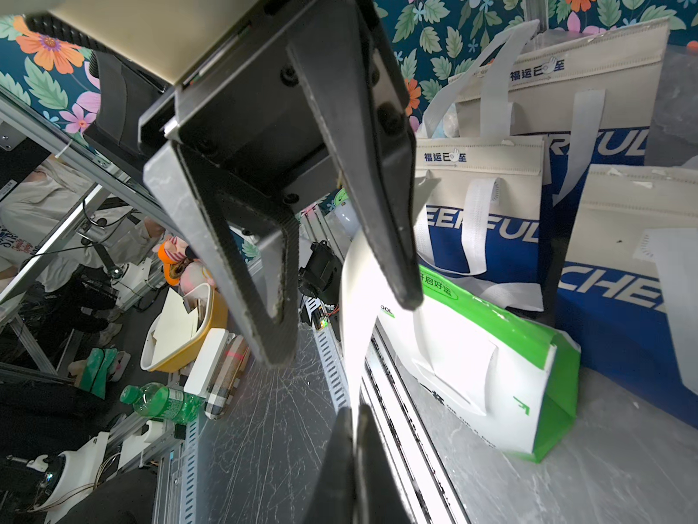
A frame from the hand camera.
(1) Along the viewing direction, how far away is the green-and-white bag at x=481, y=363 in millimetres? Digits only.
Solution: 250
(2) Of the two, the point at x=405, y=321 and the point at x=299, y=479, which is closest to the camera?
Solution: point at x=405, y=321
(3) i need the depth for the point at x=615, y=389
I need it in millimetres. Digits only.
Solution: 354
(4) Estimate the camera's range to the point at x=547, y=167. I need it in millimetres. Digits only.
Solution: 284
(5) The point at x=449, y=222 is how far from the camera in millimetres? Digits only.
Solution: 372
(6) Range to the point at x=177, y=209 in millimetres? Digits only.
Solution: 107
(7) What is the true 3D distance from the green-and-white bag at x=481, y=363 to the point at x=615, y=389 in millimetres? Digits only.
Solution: 239
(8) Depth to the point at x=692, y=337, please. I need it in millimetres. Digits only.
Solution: 210
